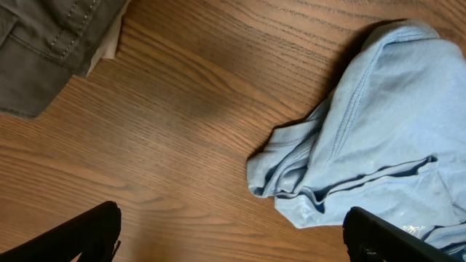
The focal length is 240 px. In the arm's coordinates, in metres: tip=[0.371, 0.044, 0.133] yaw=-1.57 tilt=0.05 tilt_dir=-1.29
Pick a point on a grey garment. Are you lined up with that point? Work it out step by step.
Grey garment: pixel (52, 29)
Spot straight below the gripper: (226, 104)
Gap right in the image ≈ -0.089 m
Gap up in the image ≈ 0.066 m
Image right, in the arm's axes = (cos(yaw), sin(yaw)) = (cos(-1.57), sin(-1.57)) = (0.001, -1.000)
Image up, in the arm's axes = (-sin(yaw), cos(yaw)) = (1.000, 0.001)
Move = gap right × image right + gap up × image up = -0.089 × (0.001, -1.000) + 0.066 × (1.000, 0.001) = (0.066, 0.089) m
Goal = tip + move = (0.371, 0.044) + (0.066, 0.089) = (0.437, 0.133) m
Distance to move = √(0.066² + 0.089²) = 0.111 m
Lined up (within 0.02 m)? 0.111 ≥ 0.02, so no
